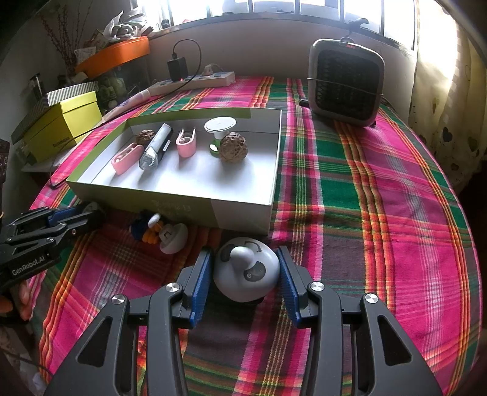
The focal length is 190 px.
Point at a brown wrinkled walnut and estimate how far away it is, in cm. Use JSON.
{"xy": [232, 150], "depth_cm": 17.3}
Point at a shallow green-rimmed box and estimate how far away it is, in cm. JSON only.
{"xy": [200, 189], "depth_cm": 17.2}
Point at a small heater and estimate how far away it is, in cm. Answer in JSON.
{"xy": [345, 73], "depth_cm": 18.5}
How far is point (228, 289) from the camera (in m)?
0.101
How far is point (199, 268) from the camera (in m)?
0.094
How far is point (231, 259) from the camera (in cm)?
10.6
